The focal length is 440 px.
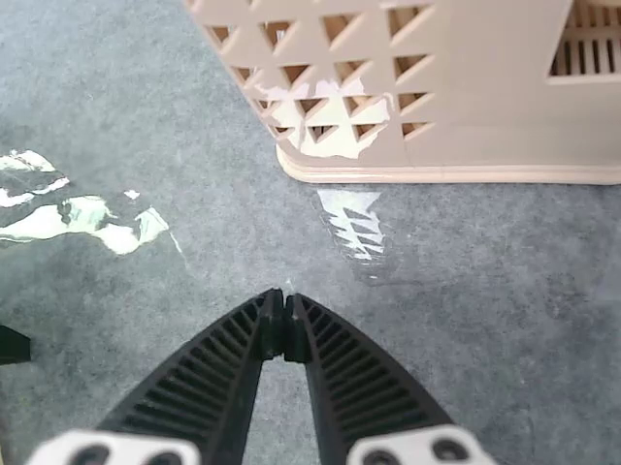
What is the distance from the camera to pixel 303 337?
116 mm

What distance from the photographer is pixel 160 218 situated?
0.669 ft

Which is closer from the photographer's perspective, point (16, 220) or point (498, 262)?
point (498, 262)

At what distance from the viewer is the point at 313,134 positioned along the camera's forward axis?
16.0 centimetres

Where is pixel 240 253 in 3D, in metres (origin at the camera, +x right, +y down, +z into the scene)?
(-0.035, 0.009, 0.188)

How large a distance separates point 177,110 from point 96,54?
7.7cm

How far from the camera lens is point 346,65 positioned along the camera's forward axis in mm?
121

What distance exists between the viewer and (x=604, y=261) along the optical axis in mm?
152

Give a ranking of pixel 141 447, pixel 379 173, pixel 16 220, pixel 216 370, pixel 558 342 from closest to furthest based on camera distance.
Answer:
pixel 141 447 < pixel 216 370 < pixel 558 342 < pixel 379 173 < pixel 16 220

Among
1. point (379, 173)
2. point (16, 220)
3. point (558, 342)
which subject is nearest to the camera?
point (558, 342)

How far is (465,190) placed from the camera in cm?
17.3

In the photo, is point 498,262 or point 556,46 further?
point 498,262

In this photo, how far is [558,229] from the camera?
0.16 m

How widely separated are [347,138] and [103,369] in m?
0.14

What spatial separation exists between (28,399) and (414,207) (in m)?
0.18

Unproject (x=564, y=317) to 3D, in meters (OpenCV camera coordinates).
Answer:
(0.083, 0.029, 0.149)

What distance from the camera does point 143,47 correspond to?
0.813ft

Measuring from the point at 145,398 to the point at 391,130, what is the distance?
0.359ft

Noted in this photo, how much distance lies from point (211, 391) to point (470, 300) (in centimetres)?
10.3

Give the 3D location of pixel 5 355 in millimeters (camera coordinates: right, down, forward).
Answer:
(-131, 51, 182)

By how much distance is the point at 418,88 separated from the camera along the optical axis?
0.413ft

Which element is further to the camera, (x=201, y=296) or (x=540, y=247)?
(x=201, y=296)

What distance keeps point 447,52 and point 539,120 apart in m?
0.04
